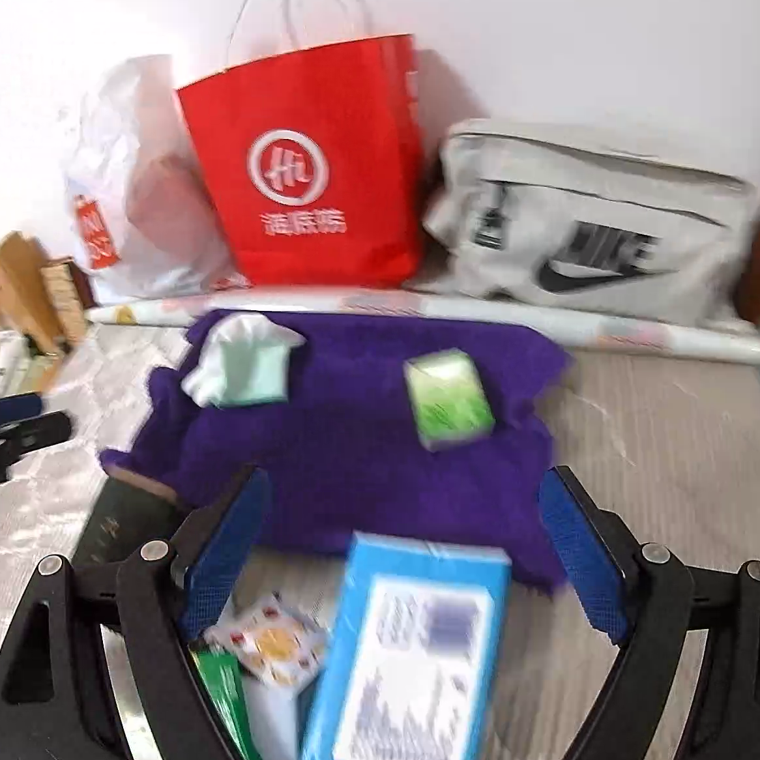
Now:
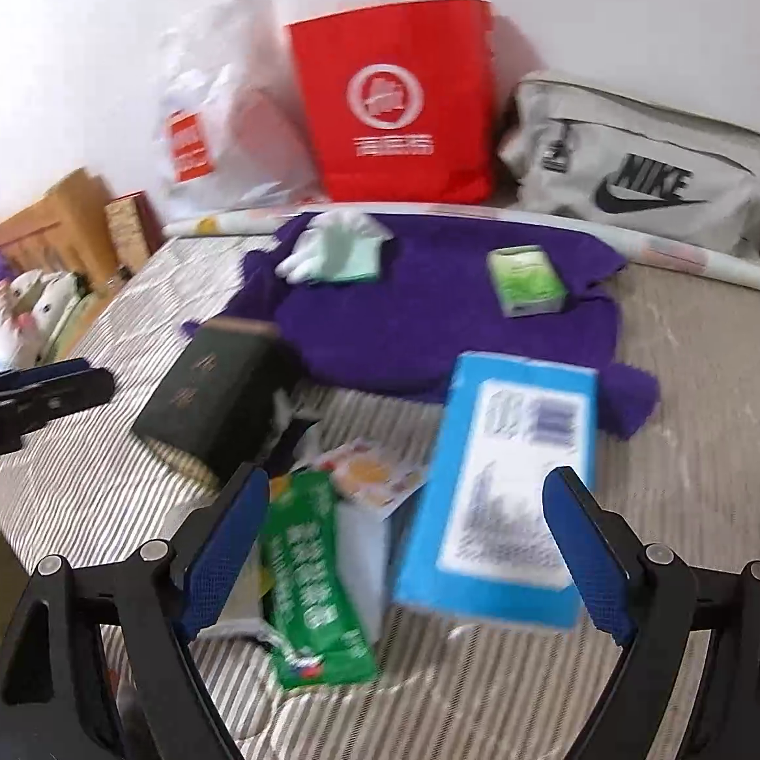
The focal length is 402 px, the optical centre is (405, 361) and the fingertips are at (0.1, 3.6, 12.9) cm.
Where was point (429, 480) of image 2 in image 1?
[327, 670]
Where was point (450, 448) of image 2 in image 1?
[343, 646]
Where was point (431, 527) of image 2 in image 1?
[327, 724]
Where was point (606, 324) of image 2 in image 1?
[538, 459]
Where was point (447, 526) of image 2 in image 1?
[340, 729]
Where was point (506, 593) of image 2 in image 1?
out of view
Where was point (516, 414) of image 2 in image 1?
[409, 622]
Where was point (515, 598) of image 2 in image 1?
out of view
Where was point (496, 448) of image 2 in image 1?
[386, 658]
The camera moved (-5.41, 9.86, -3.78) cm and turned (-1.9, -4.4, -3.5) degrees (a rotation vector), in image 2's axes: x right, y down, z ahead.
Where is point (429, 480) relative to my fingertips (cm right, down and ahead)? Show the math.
In image 1: (327, 670)
Lens distortion: too large to triangulate
Estimated depth ~ 20.5 cm
Right of the camera = (x - centre x) * depth / focal length = (429 - 405) * 20.5 / 402 = 1.2 cm
Down from the camera = (y - centre y) * depth / focal length = (480 - 361) * 20.5 / 402 = 6.1 cm
From the fingertips = (right, down, depth) - fingertips = (1.2, 6.1, 20.5) - (0.1, 3.6, 12.9) = (1.1, 2.5, 7.6) cm
Between the fingers? no
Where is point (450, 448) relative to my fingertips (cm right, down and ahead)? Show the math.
In image 1: (343, 646)
Lens distortion: too large to triangulate
Estimated depth ~ 21.4 cm
Right of the camera = (x - centre x) * depth / focal length = (450 - 405) * 21.4 / 402 = 2.4 cm
Down from the camera = (y - centre y) * depth / focal length = (448 - 361) * 21.4 / 402 = 4.6 cm
From the fingertips = (right, down, depth) - fingertips = (2.4, 4.6, 21.4) - (0.1, 3.6, 12.9) = (2.3, 1.0, 8.5) cm
Between the fingers? no
